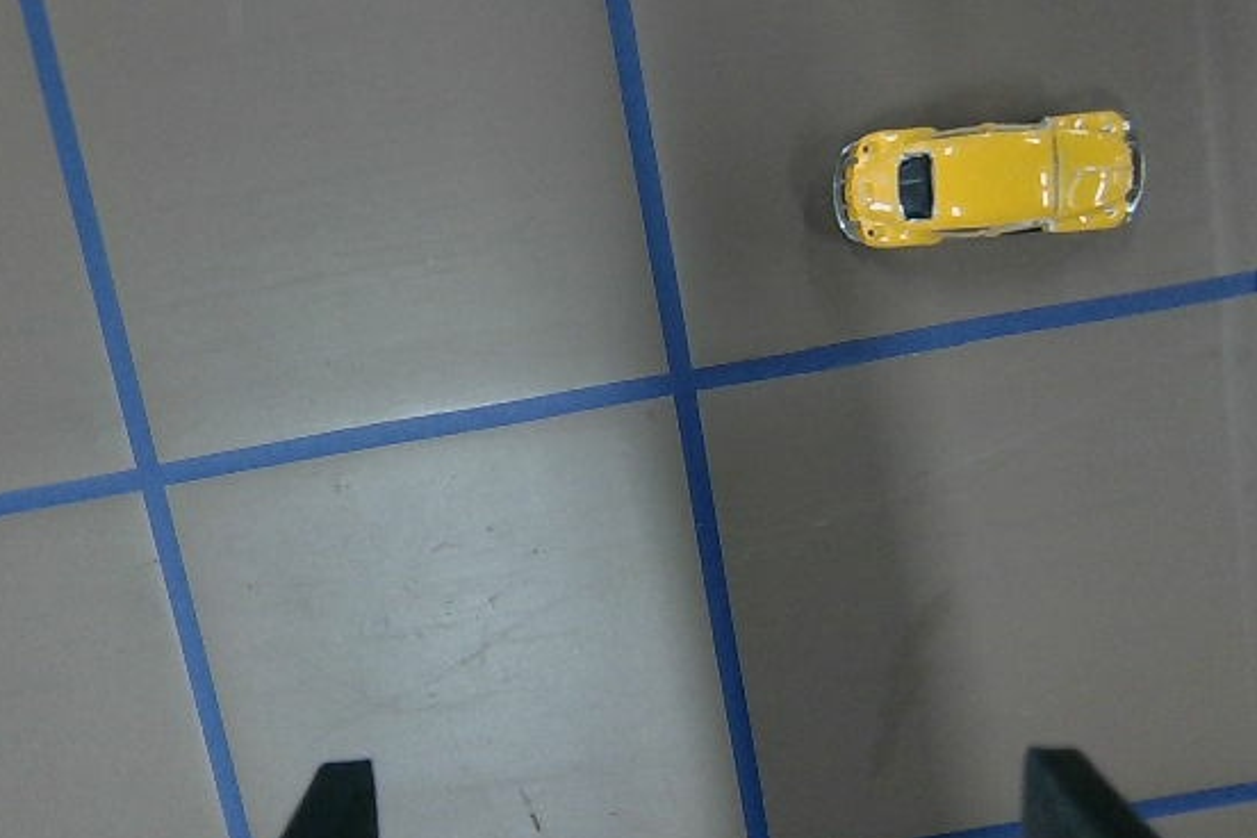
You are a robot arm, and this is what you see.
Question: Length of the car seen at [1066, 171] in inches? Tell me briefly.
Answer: Approximately 4.8in.

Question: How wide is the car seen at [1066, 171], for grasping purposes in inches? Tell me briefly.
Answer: 1.7in, roughly.

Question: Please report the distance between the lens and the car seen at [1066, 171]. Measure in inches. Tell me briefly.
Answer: Its depth is about 16.7in.

